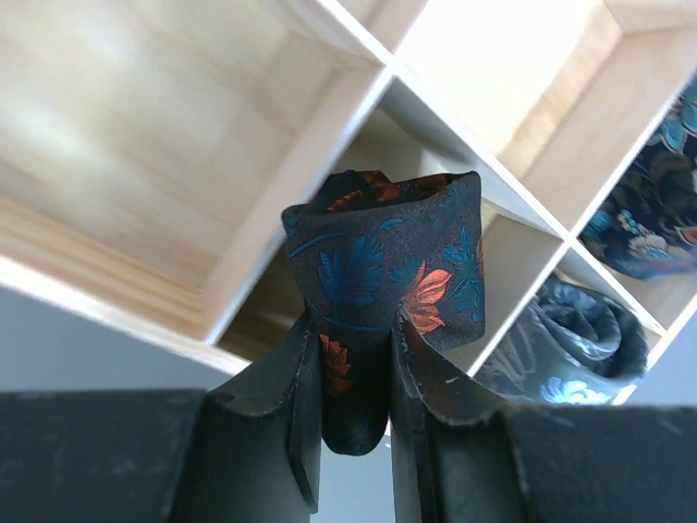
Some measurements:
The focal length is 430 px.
> How far back from the lens is the point at [196, 253]?
(A) 3.2 inches
(B) 6.8 inches
B
> Does the point at [325, 27] lie farther from the camera than the point at [478, 68]?
(A) Yes
(B) No
B
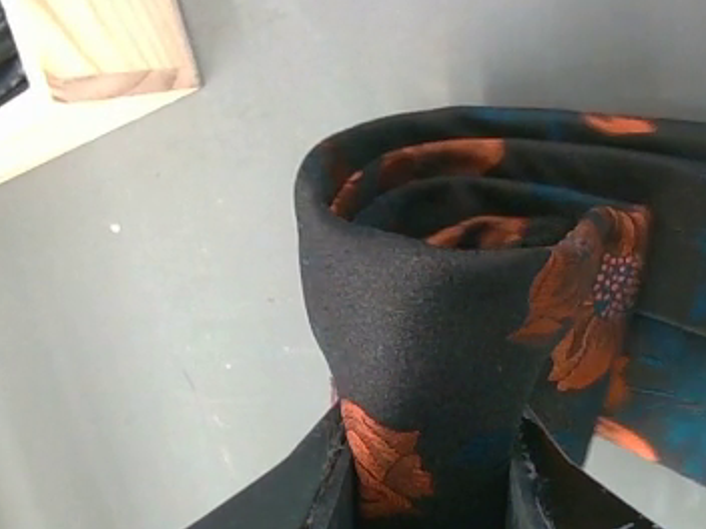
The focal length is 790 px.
> How far back from the lens is the point at [179, 273]?
(A) 17.1 inches
(B) 26.4 inches
(C) 11.1 inches
C
> Does the point at [267, 163] lie farther from the camera than the point at [189, 285]?
(A) No
(B) Yes
A
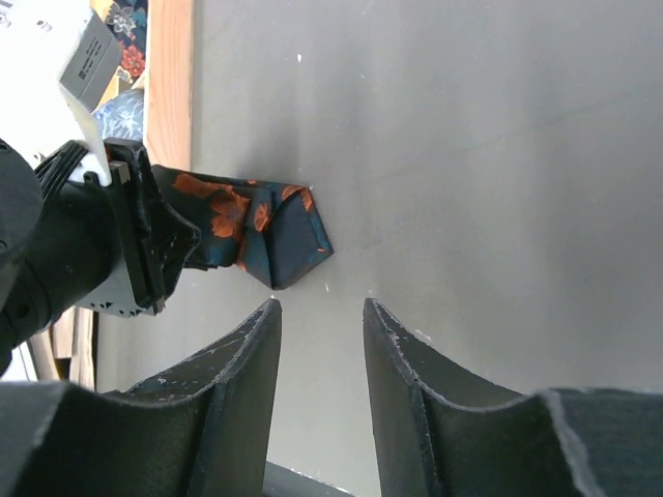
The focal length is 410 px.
> How far back from the lens is the point at [303, 245]?
(A) 5.0 inches
(B) 23.6 inches
(C) 51.5 inches
(D) 10.8 inches
D
> Does the point at [373, 477] lie farther from the camera than the point at [519, 196]?
(A) Yes
(B) No
A
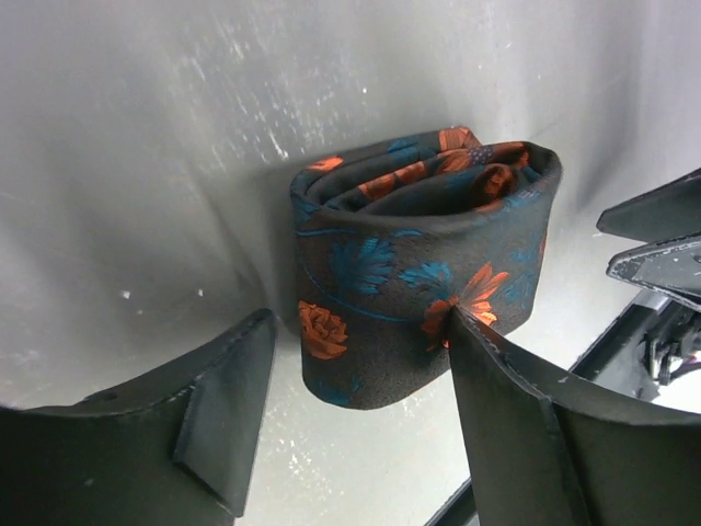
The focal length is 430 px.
> How far back from the lens is the point at [542, 67]?
(A) 7.7 inches
(B) 5.2 inches
A
> Does the point at [450, 509] lie farther from the camera than the point at [290, 217]?
(A) No
(B) Yes
B
